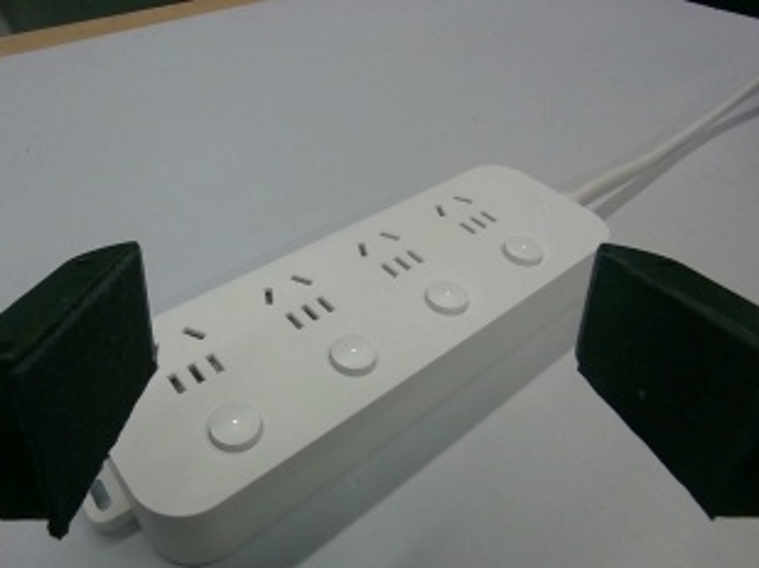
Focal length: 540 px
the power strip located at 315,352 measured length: 8.5 inches.
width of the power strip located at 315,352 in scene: 2.9 inches.
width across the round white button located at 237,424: 0.5 inches.
